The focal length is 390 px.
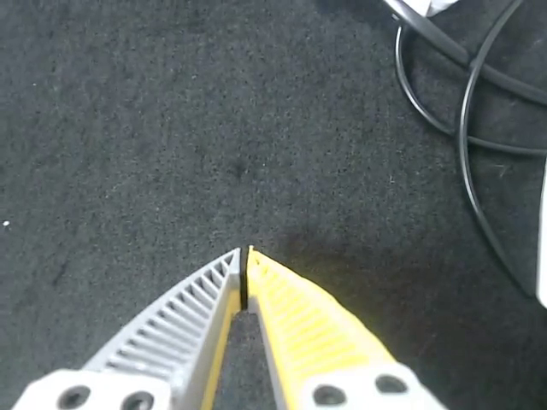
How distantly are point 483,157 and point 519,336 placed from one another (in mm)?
59

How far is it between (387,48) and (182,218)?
0.101 meters

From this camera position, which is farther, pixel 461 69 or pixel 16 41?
pixel 16 41

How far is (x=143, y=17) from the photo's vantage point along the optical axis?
167 millimetres

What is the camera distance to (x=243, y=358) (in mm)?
138

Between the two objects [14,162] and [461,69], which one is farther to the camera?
[14,162]

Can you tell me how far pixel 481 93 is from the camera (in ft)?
0.451

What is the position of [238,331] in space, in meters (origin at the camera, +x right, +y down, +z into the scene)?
(-0.009, 0.047, 0.139)

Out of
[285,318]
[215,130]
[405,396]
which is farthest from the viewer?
[215,130]

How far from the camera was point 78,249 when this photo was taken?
15.6cm

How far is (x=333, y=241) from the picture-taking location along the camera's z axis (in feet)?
0.454

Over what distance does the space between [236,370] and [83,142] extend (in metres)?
0.110

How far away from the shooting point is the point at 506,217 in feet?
0.426

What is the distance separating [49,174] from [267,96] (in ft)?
0.317

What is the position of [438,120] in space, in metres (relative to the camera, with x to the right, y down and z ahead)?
(0.062, -0.028, 0.139)

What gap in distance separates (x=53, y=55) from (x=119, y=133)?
5.1cm

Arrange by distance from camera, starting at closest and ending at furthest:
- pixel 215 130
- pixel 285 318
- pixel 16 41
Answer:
pixel 285 318 < pixel 215 130 < pixel 16 41

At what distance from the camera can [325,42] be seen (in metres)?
0.151

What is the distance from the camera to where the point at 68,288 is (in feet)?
0.505

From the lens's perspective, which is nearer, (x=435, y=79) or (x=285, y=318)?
(x=285, y=318)

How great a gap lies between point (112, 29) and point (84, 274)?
105mm

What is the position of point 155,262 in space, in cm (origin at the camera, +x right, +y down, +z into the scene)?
(-4.2, 2.4, 14.9)

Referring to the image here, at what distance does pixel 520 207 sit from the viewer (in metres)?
0.130
